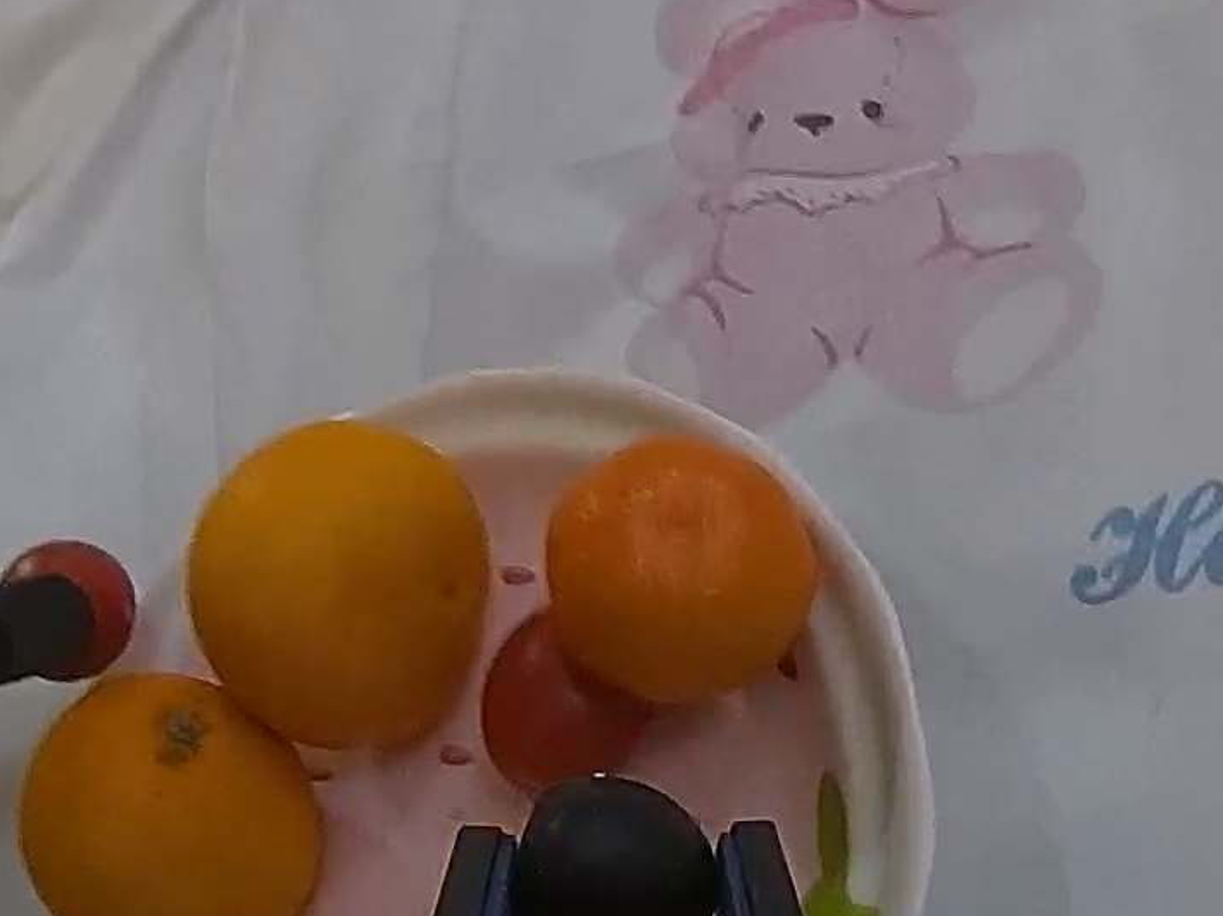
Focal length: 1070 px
- From this photo, how wide is the smaller orange fruit at (682,573)?
- 44 mm
- distance the smaller orange fruit at (682,573) and the small red tomato at (549,721)
- 42 mm
- Which is nearer to the camera, would you say: the smaller orange fruit at (682,573) or the small red tomato at (549,721)?
- the smaller orange fruit
